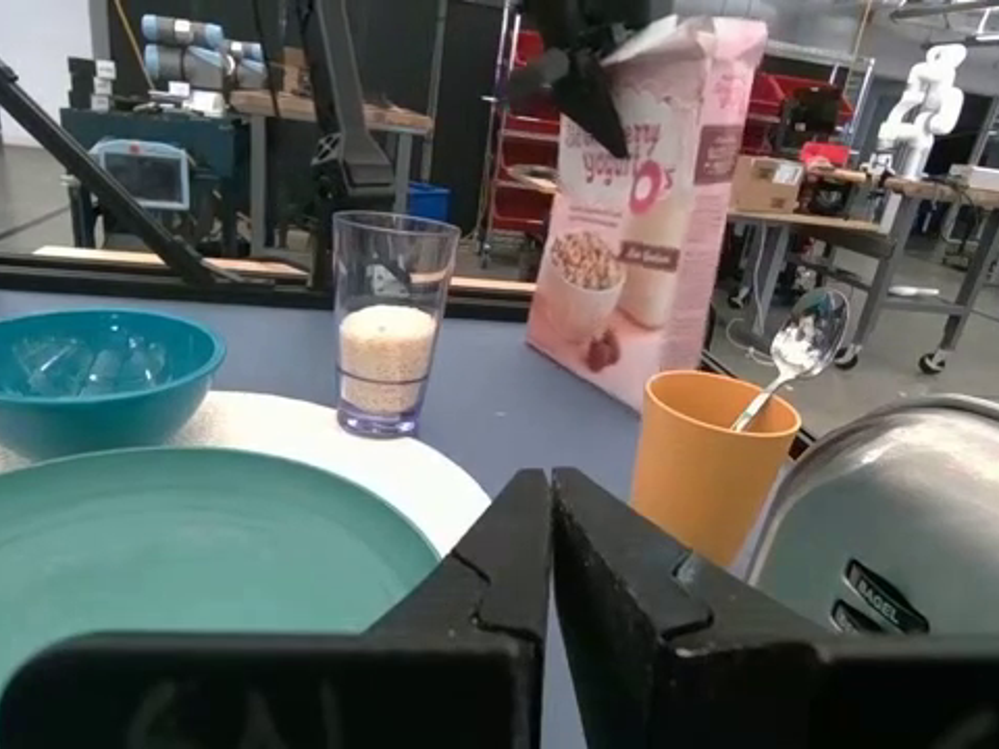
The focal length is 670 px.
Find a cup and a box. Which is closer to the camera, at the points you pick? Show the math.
Cup: pixel (396, 250), depth ≈ 41.8 cm
Box: pixel (764, 179), depth ≈ 310.1 cm
Comparison: 41.8 < 310.1
Closer to the camera: cup
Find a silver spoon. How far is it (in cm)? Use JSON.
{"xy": [806, 342], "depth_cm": 35.6}
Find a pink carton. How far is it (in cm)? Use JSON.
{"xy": [627, 277], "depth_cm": 56.3}
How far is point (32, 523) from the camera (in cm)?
31.1
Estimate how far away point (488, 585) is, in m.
0.066
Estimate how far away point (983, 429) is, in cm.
12.4
